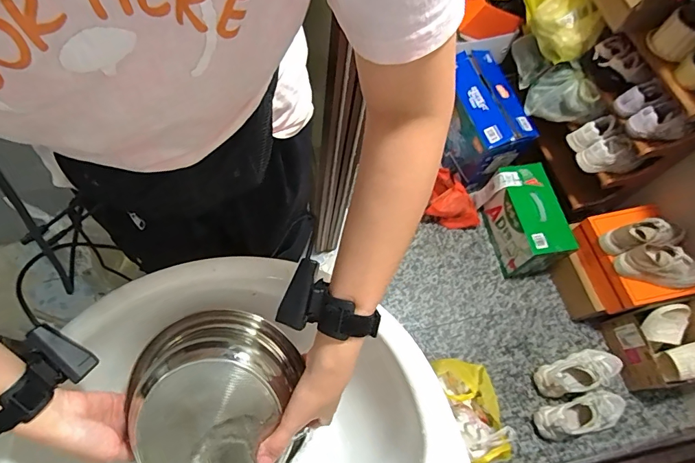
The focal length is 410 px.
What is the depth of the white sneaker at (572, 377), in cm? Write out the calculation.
Edges: (535, 387), (621, 360)
True size across the view ≈ 28.6 cm
Size in pixels = √((621 − 535)² + (387 − 360)²) = 90 px
Distance = focal length × true size / size in pixels = 410 × 28.6 / 90 = 130.3 cm
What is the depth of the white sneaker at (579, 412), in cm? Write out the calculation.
Edges: (535, 429), (626, 403)
True size across the view ≈ 29.1 cm
Size in pixels = √((626 − 535)² + (429 − 403)²) = 95 px
Distance = focal length × true size / size in pixels = 410 × 29.1 / 95 = 125.6 cm
